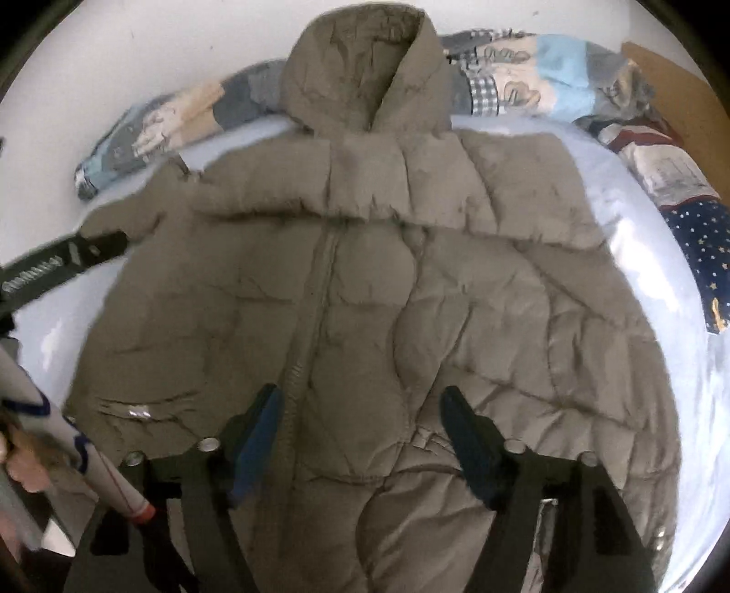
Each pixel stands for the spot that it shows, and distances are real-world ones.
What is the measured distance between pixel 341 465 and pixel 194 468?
8.0 cm

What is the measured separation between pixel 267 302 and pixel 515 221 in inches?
7.82

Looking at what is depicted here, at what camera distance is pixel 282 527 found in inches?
4.22

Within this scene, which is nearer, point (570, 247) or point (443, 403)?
point (443, 403)

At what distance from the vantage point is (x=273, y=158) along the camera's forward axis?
0.24 m

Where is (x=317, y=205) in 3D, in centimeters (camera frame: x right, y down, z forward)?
(-3.5, -8.9, 21.3)

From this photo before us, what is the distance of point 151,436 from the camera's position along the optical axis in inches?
5.27

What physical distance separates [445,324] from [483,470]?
0.10 m

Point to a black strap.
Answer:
(59, 262)

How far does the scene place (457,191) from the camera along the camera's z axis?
213 millimetres

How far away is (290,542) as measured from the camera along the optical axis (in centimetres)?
10.2

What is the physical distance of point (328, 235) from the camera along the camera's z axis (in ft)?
0.67

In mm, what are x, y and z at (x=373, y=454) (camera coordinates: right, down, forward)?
(6, 67, 125)

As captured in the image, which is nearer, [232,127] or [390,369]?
[390,369]

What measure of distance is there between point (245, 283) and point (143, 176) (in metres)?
0.61

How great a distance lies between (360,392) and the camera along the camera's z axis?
0.14 m

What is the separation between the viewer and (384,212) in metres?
0.21

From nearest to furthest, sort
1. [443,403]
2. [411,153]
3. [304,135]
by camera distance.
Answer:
[443,403] < [411,153] < [304,135]
